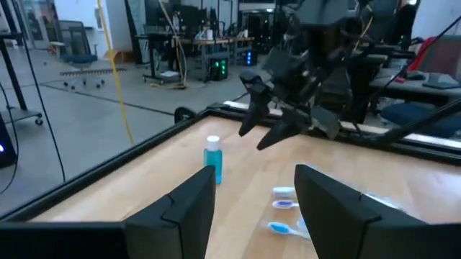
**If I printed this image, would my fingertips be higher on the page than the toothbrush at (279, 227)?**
Yes

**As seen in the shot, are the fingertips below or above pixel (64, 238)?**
Above

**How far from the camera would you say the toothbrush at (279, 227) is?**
32.8 centimetres

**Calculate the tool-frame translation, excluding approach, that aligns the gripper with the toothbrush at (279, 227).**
Right by 5.5 centimetres, then down by 18.4 centimetres

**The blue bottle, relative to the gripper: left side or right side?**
Left

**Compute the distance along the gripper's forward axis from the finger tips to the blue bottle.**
27.6 centimetres

